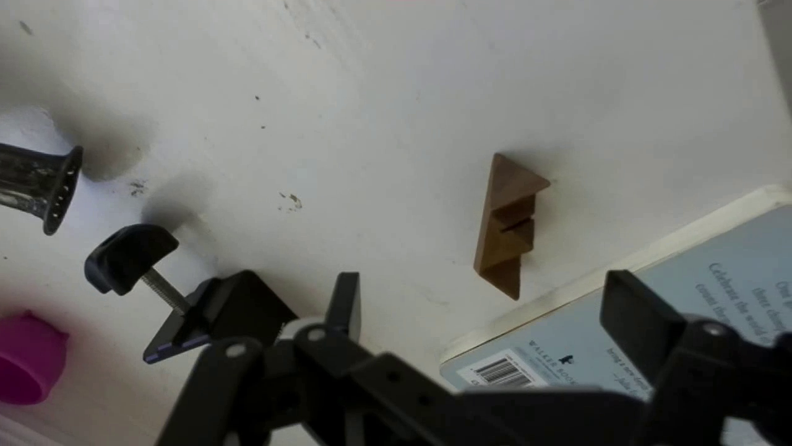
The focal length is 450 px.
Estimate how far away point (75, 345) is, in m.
0.318
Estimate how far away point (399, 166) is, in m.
0.200
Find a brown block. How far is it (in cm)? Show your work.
Position in the image: (500, 241)
Opposite edges: (491, 284), (522, 166)
Size in pixels = sqrt((522 - 491)^2 + (284 - 166)^2) = 122 px
Actual size: about 5.2 cm
Distance from the camera = focal length * actual size / size in pixels = 450 * 5.2 / 122 = 19.2 cm
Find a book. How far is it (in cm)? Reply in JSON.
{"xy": [736, 298], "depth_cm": 21.4}
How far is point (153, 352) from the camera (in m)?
0.226
